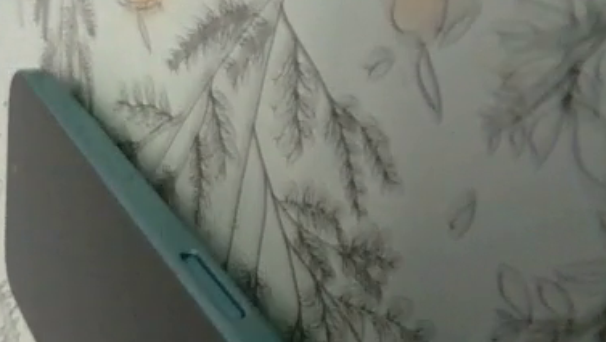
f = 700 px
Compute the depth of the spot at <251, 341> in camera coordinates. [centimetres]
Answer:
Estimated at 10.9 centimetres.
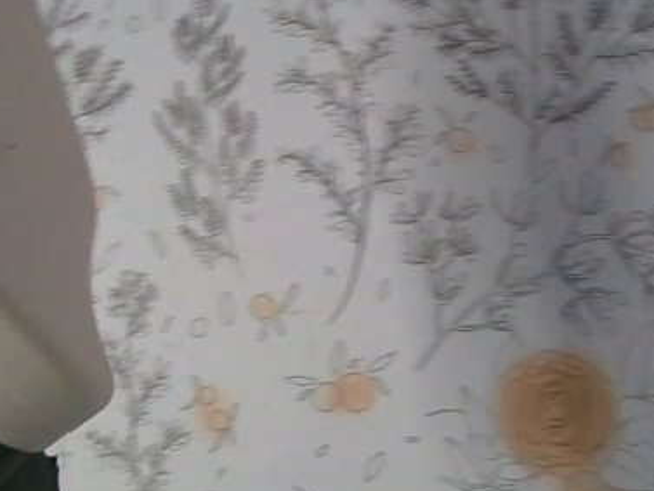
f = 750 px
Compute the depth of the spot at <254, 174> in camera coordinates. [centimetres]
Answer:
Estimated at 26.6 centimetres.
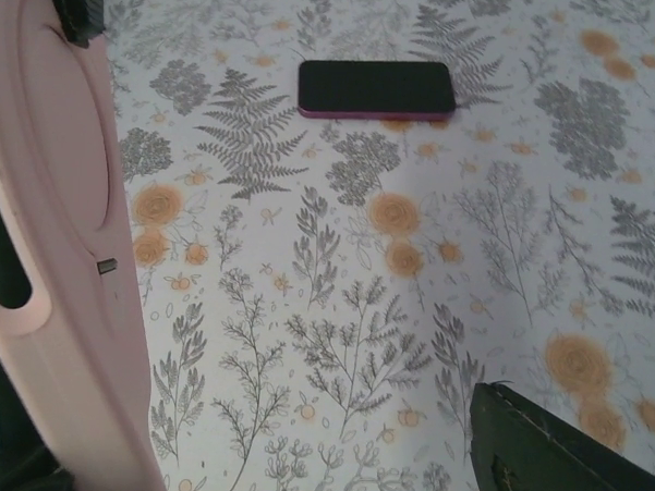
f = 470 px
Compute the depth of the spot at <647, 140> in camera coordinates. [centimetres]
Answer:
Estimated at 45.7 centimetres.
